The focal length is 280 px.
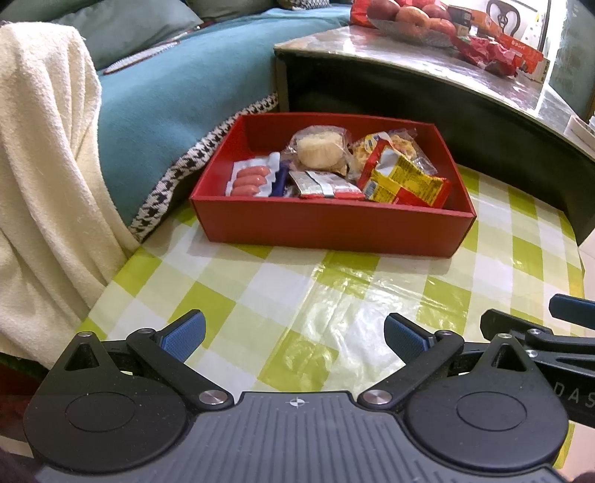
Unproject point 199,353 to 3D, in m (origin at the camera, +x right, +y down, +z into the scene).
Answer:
(-0.091, 0.097, 0.239)

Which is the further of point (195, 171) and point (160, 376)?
point (195, 171)

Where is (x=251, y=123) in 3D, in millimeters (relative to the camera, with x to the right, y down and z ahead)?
(-64, -185, 371)

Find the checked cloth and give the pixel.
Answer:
(334,297)

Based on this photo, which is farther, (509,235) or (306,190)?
(509,235)

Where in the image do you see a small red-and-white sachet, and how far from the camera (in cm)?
[323, 185], 26.1 cm

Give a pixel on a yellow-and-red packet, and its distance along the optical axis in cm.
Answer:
[405, 182], 26.7 cm

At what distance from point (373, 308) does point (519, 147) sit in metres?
0.330

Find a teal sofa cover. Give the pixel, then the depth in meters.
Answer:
(178,86), 0.276 meters

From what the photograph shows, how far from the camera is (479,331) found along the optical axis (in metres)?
0.226

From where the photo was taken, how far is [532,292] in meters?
0.239

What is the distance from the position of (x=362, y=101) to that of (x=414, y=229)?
0.825 ft

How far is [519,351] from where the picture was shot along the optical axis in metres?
0.068

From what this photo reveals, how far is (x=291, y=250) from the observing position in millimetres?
299

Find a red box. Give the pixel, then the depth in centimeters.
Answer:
(327,226), 26.6 centimeters

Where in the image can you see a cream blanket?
(40,167)

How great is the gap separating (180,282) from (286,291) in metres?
0.117

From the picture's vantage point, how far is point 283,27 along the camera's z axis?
1.521ft

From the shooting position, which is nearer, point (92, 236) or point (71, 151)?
point (71, 151)

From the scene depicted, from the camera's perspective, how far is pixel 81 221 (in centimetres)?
22.2

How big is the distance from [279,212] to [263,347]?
0.413 feet

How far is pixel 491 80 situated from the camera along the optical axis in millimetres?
318

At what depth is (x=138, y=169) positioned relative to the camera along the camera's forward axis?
246mm
